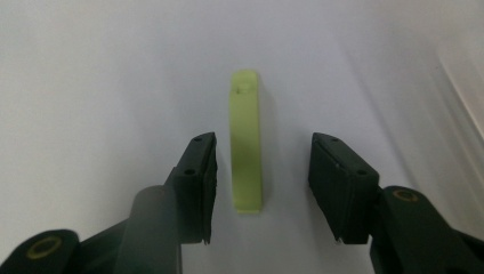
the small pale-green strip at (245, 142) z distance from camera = 0.111 meters.
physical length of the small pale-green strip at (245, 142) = 0.068 meters.
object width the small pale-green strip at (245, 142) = 0.013 meters.
